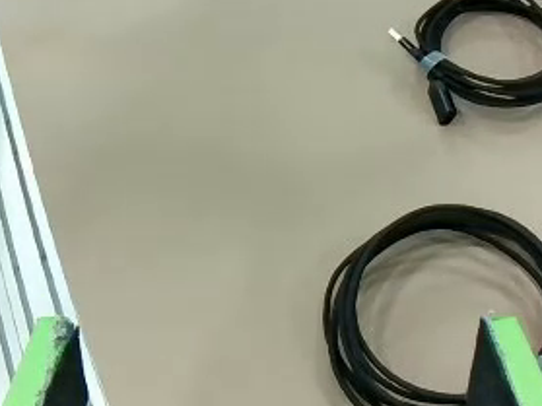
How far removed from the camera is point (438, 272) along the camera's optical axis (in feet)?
1.455

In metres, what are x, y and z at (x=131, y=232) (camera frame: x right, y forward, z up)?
(-0.099, 0.492, -0.021)

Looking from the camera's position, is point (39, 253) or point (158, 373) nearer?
point (158, 373)

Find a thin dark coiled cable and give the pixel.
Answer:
[338,327]

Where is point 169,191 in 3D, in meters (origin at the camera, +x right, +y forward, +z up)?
(-0.073, 0.508, 0.008)

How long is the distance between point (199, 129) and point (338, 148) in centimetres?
11.0

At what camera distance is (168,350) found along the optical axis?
0.438 meters

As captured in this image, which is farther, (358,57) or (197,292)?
(358,57)

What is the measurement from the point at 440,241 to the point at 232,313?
0.144m

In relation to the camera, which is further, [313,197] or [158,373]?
[313,197]

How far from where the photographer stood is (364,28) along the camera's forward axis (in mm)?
575

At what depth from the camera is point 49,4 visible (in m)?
0.656

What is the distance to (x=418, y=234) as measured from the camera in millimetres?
462

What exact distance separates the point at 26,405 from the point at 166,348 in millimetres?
337

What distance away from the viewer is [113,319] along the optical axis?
1.490 feet

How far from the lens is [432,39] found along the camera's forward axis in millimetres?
543

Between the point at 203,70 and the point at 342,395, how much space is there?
29.6 centimetres

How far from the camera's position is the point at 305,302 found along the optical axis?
0.445 meters
